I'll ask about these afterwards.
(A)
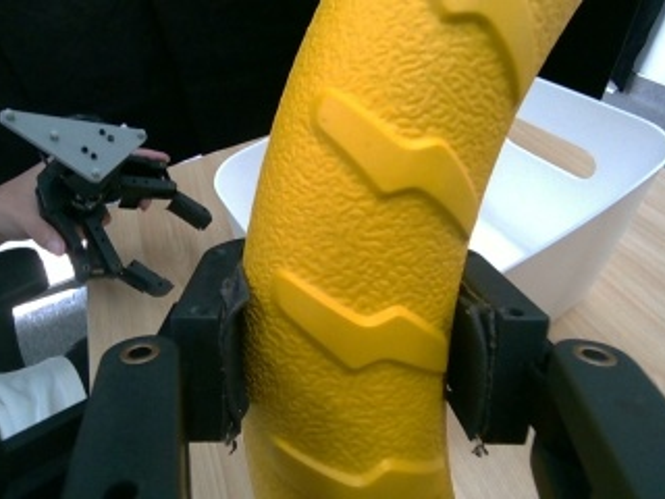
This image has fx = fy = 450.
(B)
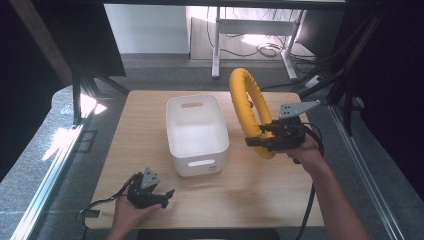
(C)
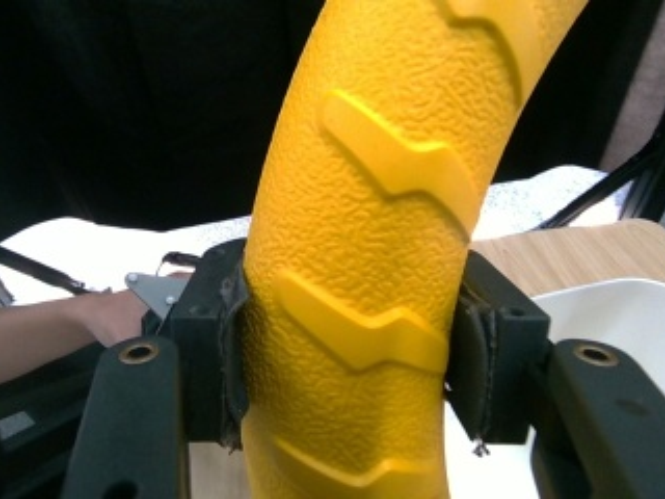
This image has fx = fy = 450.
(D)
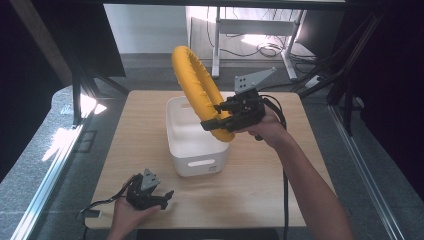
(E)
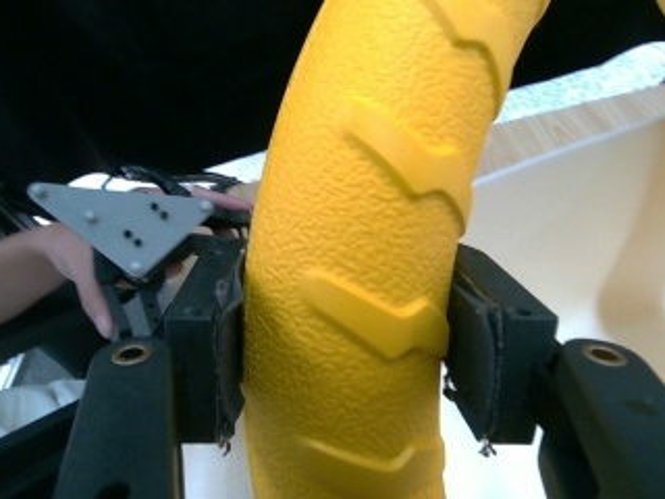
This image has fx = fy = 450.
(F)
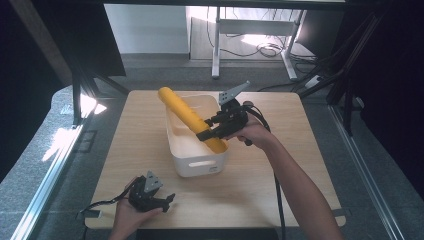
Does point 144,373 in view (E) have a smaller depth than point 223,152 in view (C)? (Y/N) Y.
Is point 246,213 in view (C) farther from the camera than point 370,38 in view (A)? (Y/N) Y.
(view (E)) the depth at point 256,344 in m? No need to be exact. 0.08 meters.
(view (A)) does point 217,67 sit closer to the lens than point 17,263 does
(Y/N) N.
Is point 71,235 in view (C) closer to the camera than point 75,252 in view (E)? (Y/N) N.
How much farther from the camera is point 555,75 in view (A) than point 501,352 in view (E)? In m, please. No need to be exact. 1.29 meters.
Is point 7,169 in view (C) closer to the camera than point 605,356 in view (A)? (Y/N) N.
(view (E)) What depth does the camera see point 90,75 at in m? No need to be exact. 1.08 meters.
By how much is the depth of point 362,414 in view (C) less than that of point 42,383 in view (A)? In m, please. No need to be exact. 0.36 meters.
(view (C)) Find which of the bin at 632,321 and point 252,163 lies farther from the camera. Point 252,163.
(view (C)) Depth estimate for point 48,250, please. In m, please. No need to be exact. 1.37 meters.
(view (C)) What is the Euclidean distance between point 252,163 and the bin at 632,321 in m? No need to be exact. 1.11 meters.
